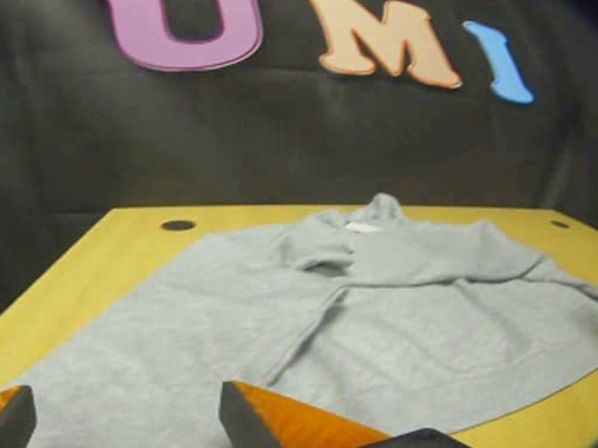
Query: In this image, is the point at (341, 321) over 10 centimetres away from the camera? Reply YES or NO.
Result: YES.
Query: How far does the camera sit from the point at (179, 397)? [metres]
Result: Depth: 0.191 metres.
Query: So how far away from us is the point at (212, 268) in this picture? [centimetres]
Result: Looks like 37.9 centimetres.
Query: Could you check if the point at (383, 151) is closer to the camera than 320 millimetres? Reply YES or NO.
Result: NO.
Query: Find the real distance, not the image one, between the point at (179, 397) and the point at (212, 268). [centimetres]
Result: Looks like 20.0 centimetres.
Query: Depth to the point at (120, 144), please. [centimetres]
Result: 60.0 centimetres, roughly.
